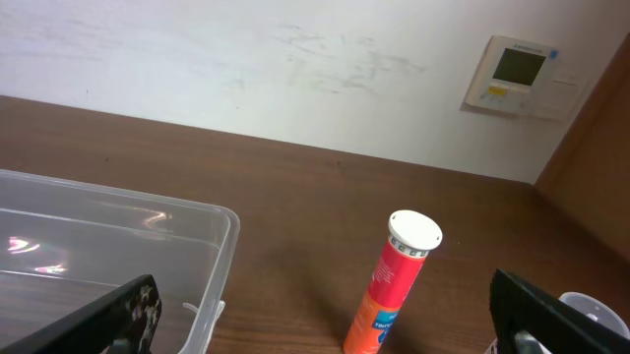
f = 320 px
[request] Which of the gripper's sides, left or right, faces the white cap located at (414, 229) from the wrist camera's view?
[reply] Right.
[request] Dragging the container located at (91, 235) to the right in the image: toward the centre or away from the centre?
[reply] Toward the centre.
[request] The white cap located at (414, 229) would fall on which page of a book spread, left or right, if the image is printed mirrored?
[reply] Left.
